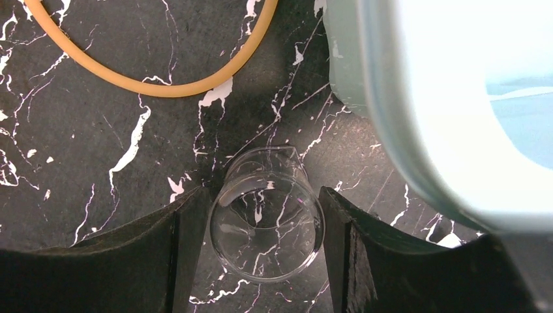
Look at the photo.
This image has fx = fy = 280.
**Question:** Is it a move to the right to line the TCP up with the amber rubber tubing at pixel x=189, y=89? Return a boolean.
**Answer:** False

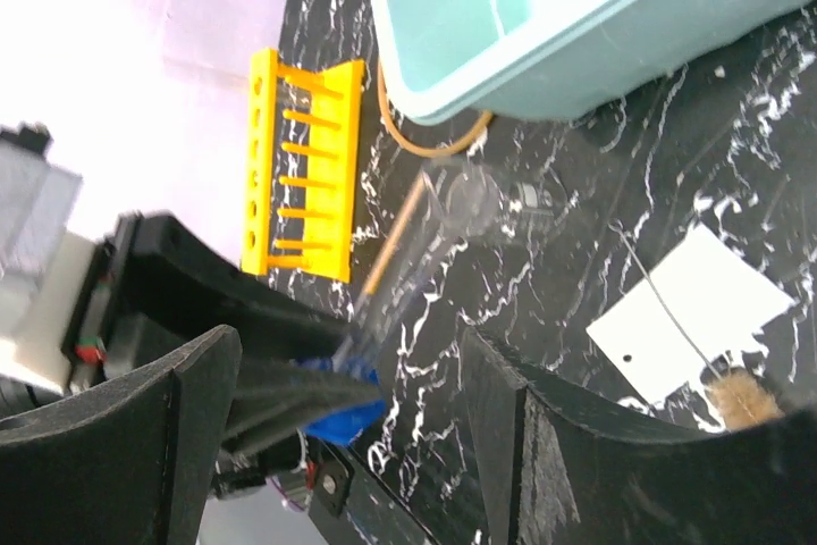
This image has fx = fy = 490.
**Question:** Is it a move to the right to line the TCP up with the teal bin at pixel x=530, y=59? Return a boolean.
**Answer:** True

